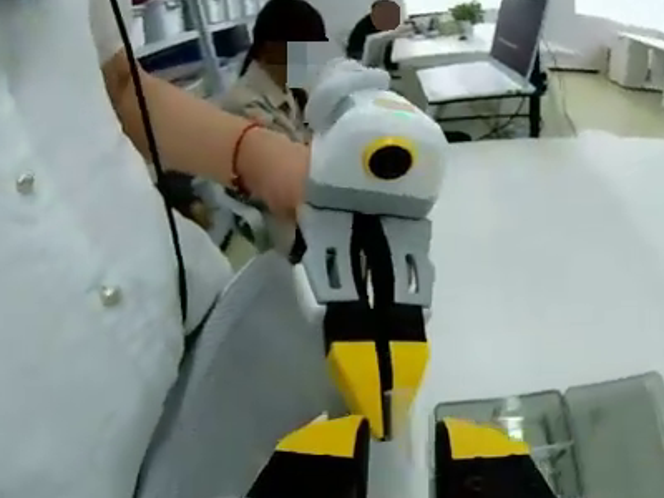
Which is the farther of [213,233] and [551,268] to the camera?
[213,233]

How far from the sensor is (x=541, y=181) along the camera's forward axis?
0.554 meters

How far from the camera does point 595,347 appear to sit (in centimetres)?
29.6

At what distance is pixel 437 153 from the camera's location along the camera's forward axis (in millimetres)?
172

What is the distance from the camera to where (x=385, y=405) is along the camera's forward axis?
0.484 ft

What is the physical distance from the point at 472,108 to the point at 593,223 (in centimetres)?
266.7

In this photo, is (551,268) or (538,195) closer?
(551,268)

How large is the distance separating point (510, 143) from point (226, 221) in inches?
66.76

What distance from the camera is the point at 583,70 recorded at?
135.59 inches

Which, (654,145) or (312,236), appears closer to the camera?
(312,236)

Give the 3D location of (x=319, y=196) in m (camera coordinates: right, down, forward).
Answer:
(-0.007, -0.029, 0.196)

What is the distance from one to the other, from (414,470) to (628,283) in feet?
1.186

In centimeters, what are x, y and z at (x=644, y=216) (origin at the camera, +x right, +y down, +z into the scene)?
(51.3, -6.2, 41.1)

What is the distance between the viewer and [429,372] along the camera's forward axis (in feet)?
1.143

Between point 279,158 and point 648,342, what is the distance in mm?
436

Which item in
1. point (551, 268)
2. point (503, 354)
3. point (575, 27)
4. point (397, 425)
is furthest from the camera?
point (575, 27)

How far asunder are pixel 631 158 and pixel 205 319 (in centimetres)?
84.3

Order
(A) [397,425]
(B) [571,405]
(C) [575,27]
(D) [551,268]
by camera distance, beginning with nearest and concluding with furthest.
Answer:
(A) [397,425], (B) [571,405], (D) [551,268], (C) [575,27]

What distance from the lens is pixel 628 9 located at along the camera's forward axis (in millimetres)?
2566

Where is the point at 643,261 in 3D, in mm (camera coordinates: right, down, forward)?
(434, 13, 351)

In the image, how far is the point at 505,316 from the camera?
0.371m

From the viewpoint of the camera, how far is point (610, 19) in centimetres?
279.4

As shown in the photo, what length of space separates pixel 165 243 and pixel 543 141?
776 mm
